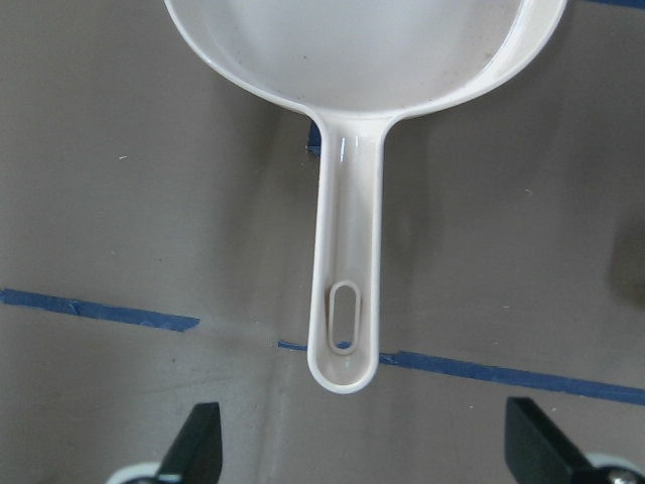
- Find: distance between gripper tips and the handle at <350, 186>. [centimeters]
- The handle at <350, 186> is 11cm away.
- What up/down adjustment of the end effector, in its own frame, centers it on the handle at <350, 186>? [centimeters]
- It's 8cm up in the gripper's frame.
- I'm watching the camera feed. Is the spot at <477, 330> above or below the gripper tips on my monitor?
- In the photo, the spot at <477, 330> is above the gripper tips.
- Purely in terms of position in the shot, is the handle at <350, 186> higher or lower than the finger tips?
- The handle at <350, 186> is higher in the shot.
